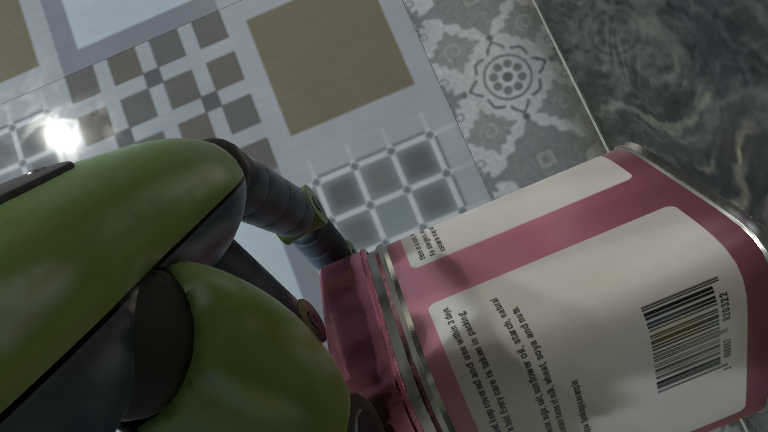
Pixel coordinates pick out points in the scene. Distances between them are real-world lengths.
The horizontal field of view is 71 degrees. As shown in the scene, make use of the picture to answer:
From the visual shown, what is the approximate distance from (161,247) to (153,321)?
0.013m

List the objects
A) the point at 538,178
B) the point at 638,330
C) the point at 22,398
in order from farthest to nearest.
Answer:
the point at 538,178 > the point at 638,330 > the point at 22,398

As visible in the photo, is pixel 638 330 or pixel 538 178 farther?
pixel 538 178

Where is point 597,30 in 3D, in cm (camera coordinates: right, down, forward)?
(14.1, -12.2, 35.3)

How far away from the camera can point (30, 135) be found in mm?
461

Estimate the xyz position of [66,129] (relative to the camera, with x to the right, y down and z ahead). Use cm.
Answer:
(-27.1, -7.4, 45.8)

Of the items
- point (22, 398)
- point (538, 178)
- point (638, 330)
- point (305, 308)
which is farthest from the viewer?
point (538, 178)

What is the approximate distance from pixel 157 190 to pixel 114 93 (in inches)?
16.88

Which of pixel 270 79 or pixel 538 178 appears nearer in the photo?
pixel 538 178

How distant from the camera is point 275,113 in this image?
1.452 feet

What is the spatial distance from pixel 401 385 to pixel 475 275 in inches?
1.57

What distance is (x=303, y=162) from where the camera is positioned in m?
0.434

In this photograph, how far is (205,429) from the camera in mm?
80

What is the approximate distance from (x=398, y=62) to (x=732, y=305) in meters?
0.347

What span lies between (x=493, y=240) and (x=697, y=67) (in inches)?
7.14

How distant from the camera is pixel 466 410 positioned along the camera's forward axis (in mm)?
135

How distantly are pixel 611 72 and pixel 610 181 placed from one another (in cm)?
22.3

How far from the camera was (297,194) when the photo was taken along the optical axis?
0.538 feet

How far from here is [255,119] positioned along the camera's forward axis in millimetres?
443

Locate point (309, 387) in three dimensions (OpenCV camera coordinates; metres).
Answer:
(-0.013, 0.029, 0.092)

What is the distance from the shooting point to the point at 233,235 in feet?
0.363

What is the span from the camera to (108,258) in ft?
0.234

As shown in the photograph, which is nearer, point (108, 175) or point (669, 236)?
point (108, 175)
